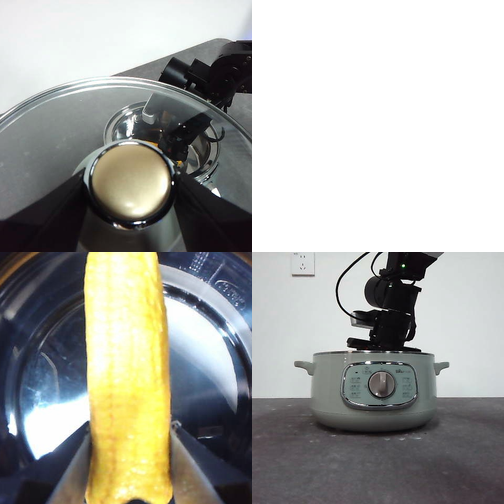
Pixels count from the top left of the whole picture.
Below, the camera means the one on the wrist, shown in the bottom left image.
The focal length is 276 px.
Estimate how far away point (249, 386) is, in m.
0.185
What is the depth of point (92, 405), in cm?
10.9
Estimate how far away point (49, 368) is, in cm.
18.0
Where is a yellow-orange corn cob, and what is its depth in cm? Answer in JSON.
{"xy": [127, 369], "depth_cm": 10.5}
